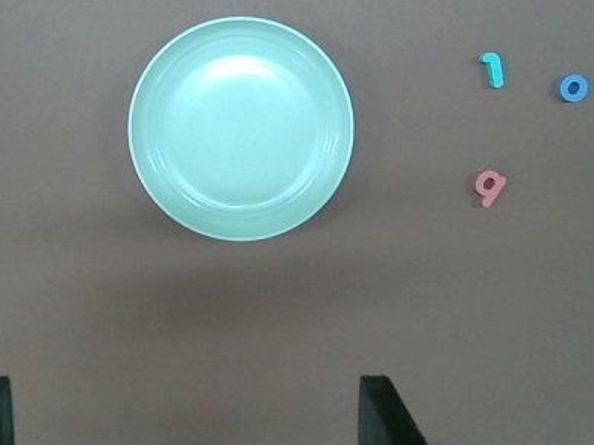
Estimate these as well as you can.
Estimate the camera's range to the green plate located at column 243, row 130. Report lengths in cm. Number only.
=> 53.5
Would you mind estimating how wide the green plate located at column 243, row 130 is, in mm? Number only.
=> 198
